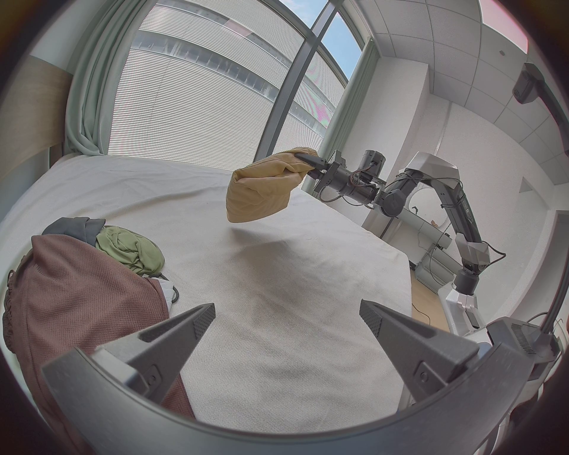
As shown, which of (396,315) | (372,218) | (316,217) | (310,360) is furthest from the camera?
(372,218)

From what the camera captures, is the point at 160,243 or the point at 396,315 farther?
the point at 160,243

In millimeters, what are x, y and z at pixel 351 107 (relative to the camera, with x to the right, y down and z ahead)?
(906, -1607, 1631)

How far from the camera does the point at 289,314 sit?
0.267 meters

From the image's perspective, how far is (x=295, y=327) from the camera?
0.801 feet

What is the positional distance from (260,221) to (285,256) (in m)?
0.186

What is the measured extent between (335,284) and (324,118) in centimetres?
199.3

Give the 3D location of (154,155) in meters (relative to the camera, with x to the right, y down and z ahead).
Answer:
(-0.935, -0.520, 0.837)

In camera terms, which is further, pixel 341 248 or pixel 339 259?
pixel 341 248

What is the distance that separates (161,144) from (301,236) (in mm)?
1161

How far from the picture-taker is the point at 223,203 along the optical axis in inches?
22.18

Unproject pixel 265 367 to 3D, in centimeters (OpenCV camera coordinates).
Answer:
(-2.6, 19.5, 16.6)

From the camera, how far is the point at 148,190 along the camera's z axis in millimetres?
418

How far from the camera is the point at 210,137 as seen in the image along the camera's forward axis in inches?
42.21

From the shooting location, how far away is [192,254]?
29.5 cm

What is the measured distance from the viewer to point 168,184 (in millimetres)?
522

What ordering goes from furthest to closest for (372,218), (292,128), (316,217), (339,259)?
(372,218) > (292,128) > (316,217) > (339,259)

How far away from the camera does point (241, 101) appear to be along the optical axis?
105.6cm

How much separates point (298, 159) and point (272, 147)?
127.1 centimetres

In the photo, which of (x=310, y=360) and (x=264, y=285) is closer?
(x=310, y=360)

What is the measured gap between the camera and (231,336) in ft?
0.628

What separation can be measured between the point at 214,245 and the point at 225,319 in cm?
18.8

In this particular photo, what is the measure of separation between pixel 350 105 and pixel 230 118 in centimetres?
158.3
